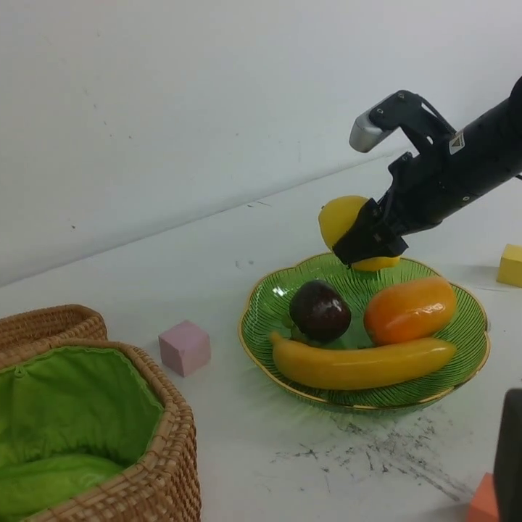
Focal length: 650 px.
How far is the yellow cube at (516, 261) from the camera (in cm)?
78.3
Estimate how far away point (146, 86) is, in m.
0.761
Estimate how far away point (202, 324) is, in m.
0.709
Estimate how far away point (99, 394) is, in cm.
49.9
